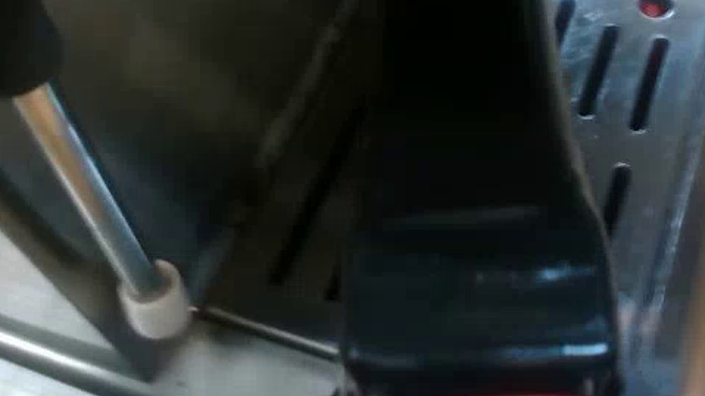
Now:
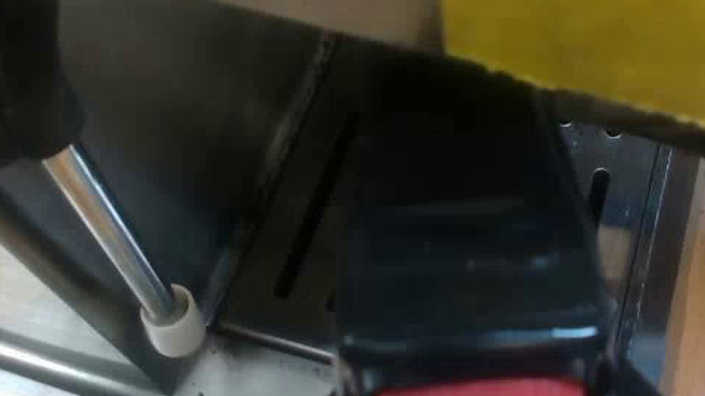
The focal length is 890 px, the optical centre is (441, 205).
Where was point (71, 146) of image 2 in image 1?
[47, 85]
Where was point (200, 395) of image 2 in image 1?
[182, 383]
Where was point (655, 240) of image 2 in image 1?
[677, 241]
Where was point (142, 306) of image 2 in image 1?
[122, 280]
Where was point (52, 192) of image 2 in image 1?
[29, 147]
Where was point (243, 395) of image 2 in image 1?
[229, 385]
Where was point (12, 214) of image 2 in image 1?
out of view
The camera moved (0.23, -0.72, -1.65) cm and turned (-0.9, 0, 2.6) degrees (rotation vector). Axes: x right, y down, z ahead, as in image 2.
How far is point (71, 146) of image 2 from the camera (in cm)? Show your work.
In image 1: (47, 85)
Lens distortion: small
Corrected for the turn = (47, 85) rotated by (0.9, 0, -2.6) degrees = (41, 89)
Shift in y = 89 - 146 = -57 px
Pixels from centre = 89 - 205 = -116 px
Depth = (focal length × move down - pixels from centre × move ahead) / shift = (890 × (-0.72) - (-116) × (-1.65)) / (-57) = (-640.8 - 191.4) / (-57) = -832.2 / (-57) = 14.6 cm
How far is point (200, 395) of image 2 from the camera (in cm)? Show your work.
In image 1: (182, 383)
Lens distortion: small
Corrected for the turn = (182, 383) rotated by (0.9, 0, -2.6) degrees = (191, 380)
Shift in y = 380 - 395 = -15 px
Pixels from centre = 380 - 205 = 175 px
Depth = (focal length × move down - pixels from centre × move ahead) / shift = (890 × (-0.72) - 175 × (-1.65)) / (-15) = (-640.8 - (-288.75)) / (-15) = -352.05 / (-15) = 23.5 cm
